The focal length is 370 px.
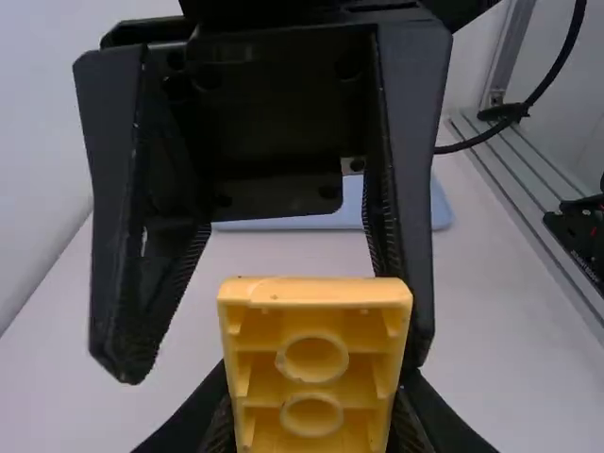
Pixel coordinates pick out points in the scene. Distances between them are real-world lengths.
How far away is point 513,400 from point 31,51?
0.700 m

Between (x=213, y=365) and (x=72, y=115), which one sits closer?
(x=213, y=365)

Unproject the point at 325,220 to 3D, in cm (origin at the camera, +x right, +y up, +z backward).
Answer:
(2.2, 1.5, -56.2)

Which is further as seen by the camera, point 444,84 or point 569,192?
point 569,192

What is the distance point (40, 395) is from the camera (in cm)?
35.8

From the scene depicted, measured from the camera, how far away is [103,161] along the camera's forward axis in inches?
3.17

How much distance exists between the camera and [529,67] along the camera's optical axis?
2.574 feet

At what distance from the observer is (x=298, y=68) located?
105mm

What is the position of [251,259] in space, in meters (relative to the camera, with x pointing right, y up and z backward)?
(-0.081, -0.040, -0.508)

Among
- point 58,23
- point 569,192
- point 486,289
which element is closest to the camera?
point 486,289

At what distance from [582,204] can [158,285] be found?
0.592 metres

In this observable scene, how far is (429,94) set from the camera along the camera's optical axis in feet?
0.277

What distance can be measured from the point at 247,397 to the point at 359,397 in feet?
0.072

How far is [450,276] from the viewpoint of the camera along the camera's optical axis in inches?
19.07

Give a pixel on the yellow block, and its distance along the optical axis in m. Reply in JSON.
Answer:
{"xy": [313, 362], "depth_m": 0.070}

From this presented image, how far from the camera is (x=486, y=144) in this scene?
2.365 ft

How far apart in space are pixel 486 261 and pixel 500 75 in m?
0.501

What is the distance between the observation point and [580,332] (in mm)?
418
